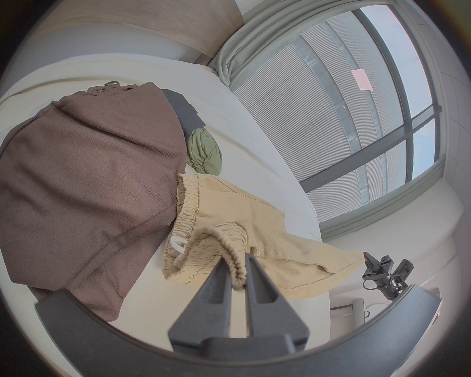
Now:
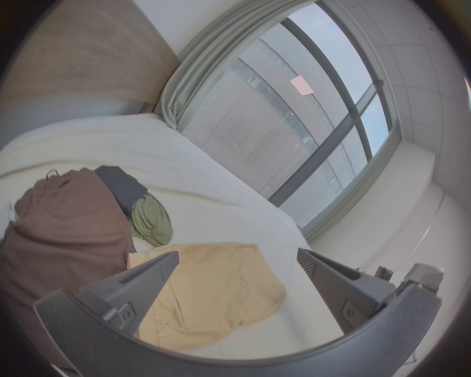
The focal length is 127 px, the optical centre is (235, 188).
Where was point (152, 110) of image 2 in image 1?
[207, 64]
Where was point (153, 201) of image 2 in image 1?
[210, 136]
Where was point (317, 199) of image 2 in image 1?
[342, 200]
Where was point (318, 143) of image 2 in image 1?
[362, 145]
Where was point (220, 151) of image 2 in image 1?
[265, 120]
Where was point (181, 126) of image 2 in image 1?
[233, 85]
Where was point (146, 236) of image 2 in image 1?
[197, 164]
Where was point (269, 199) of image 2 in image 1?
[300, 182]
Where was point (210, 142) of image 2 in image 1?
[257, 109]
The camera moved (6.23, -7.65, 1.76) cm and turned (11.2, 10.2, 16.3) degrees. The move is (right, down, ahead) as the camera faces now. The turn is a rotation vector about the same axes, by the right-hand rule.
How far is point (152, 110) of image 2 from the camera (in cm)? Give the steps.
Match in image 1: (207, 64)
Lens distortion: too large to triangulate
Depth by eye ≈ 82.0 cm
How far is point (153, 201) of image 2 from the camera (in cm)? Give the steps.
Match in image 1: (210, 136)
Lens distortion: too large to triangulate
Depth by eye ≈ 29.1 cm
